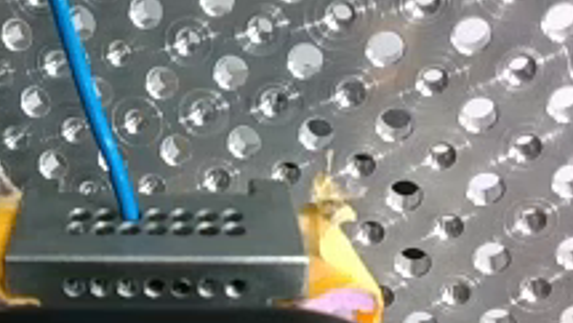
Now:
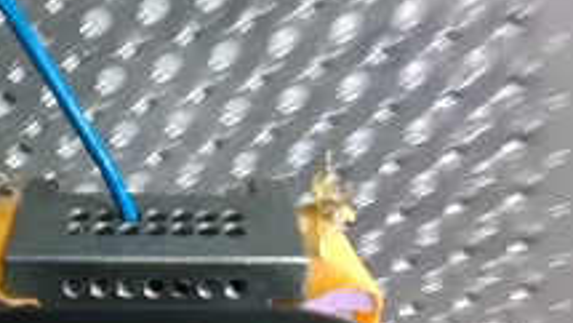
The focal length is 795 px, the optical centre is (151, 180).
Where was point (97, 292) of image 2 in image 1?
moved
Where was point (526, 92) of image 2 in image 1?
out of view
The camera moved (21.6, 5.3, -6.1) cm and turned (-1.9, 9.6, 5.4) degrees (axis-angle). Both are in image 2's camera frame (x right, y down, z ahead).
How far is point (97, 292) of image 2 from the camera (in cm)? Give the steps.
In image 1: it moved, so can't triangulate
Estimated depth ~ 11.8 cm
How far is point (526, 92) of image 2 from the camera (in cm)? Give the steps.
In image 1: out of view, so can't triangulate
Estimated depth ~ 26.4 cm
